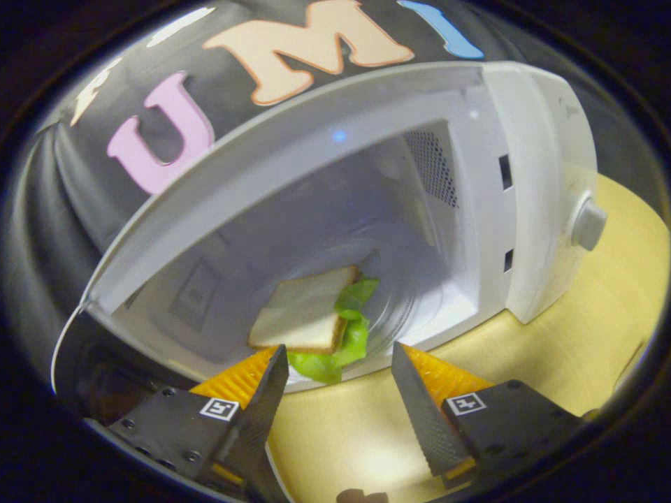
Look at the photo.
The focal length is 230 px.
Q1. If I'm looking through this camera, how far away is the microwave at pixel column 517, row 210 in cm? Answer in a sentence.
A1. The z-distance from the camera to the microwave at pixel column 517, row 210 is 10.7 cm.

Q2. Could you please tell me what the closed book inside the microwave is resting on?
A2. There is no book visible in the microwave; it holds what looks like a sandwich with green lettuce.

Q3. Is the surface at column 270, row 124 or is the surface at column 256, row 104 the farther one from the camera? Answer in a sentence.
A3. Measured from the camera, the farther of the surface at column 270, row 124 and the surface at column 256, row 104 is the surface at column 256, row 104.

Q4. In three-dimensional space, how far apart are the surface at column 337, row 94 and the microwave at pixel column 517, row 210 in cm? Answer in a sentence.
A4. Measured in 3D, the distance from the surface at column 337, row 94 to the microwave at pixel column 517, row 210 is 12.9 cm.

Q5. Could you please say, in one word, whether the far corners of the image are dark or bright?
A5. Dark

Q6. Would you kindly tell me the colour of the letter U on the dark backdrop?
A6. The letter U is pink or light purple.

